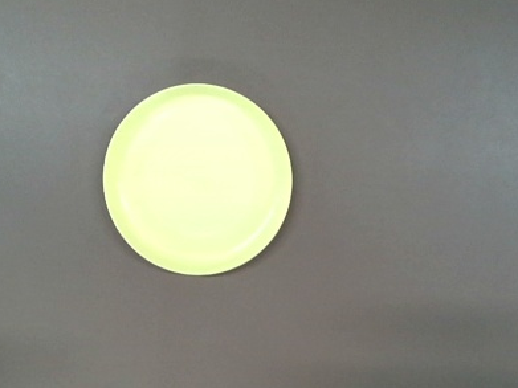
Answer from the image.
1. would the small round bright yellow plate be more than 0.35 m across
Return a boolean.
false
2. Tell me the distance from the viewpoint to the small round bright yellow plate. Give it in meters. A rough figure will do.
approx. 0.51 m
